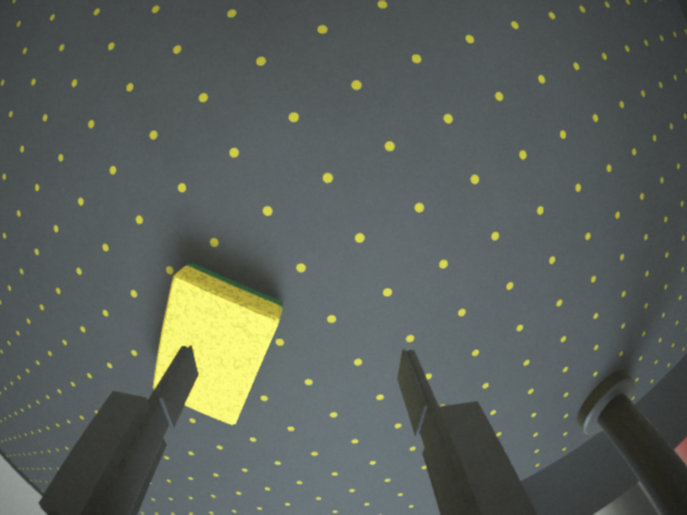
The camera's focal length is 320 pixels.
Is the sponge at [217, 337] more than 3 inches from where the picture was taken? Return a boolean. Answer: True
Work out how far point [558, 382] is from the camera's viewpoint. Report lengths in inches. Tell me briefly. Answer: Approximately 10.1 inches.
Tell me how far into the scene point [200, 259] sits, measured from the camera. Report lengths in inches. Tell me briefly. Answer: Approximately 8.0 inches.
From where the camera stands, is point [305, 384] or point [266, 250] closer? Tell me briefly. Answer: Point [266, 250] is the nearer one.
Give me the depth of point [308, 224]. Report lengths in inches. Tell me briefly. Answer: Depth: 7.9 inches.
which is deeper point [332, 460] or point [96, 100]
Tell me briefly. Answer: Point [332, 460].
